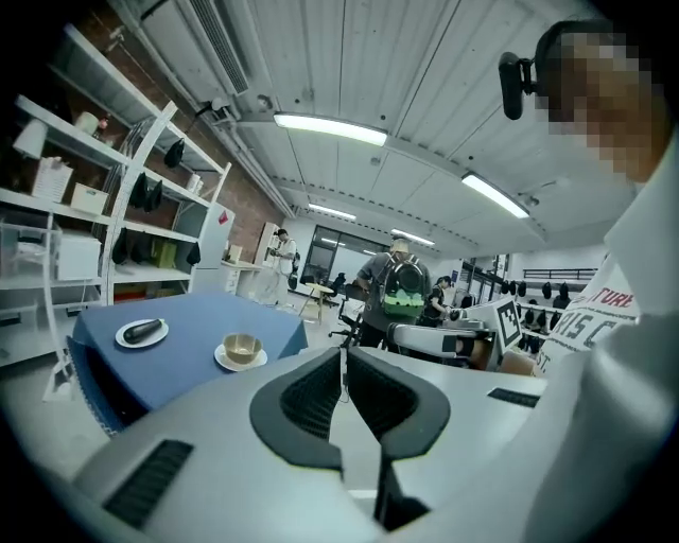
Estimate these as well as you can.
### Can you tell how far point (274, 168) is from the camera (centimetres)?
Roughly 299.4 centimetres.

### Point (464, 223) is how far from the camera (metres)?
Roughly 2.915 metres.

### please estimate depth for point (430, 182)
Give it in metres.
Roughly 2.187 metres.

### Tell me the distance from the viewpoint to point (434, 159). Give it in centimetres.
Roughly 154.9 centimetres.

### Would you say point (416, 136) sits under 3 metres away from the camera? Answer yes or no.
Yes.

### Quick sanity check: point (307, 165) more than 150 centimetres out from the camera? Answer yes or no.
Yes.

